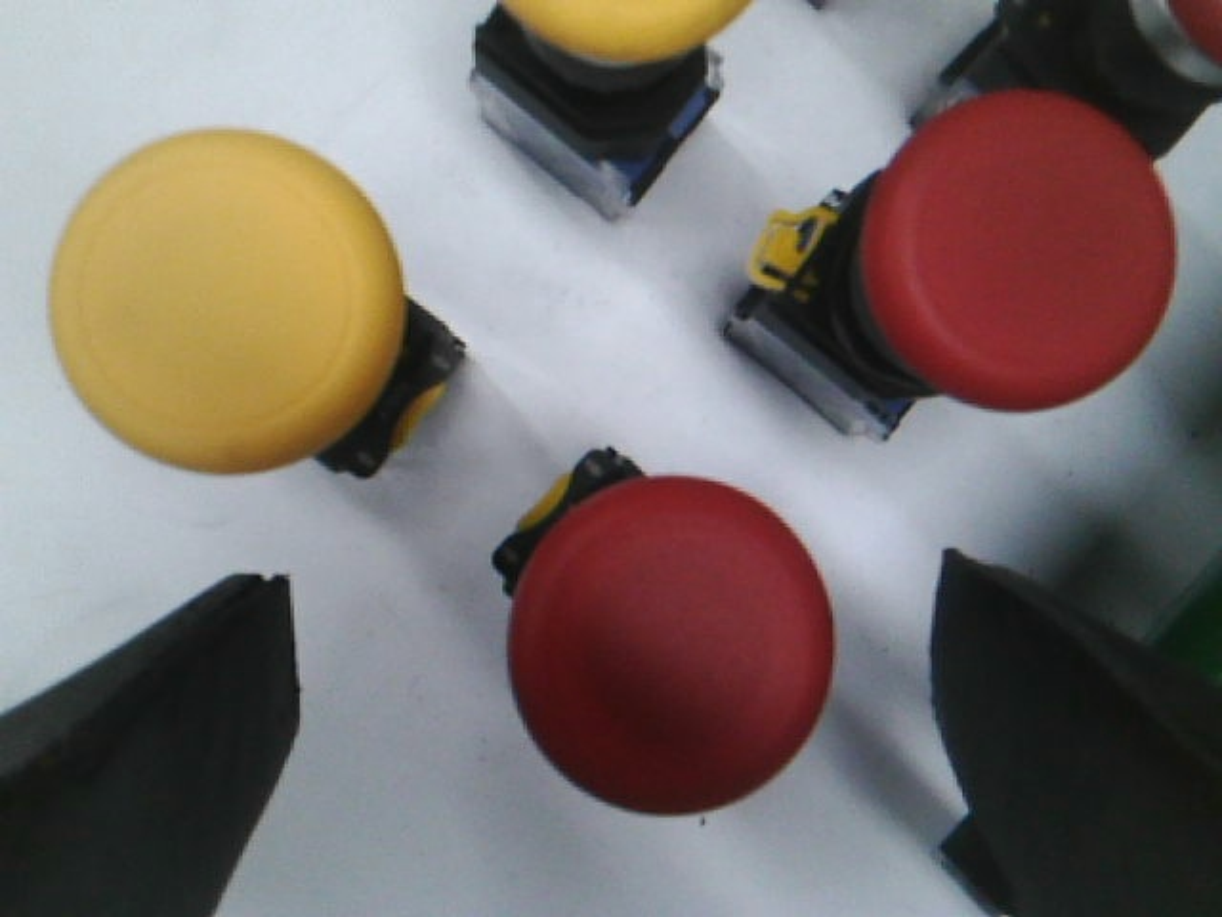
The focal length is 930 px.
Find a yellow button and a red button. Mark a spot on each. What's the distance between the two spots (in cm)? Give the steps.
Yellow button: at (226, 281), depth: about 10.4 cm
Red button: at (673, 625), depth: about 10.8 cm
Difference in the image plane: about 6.3 cm
Depth difference = 10.8 - 10.4 = 0.4 cm
Distance = sqrt(difference in the image plane^2 + depth difference^2) = sqrt(6.3^2 + 0.4^2) = 6.3 cm
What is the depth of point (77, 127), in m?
0.176
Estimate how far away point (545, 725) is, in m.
0.108
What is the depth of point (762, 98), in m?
0.187
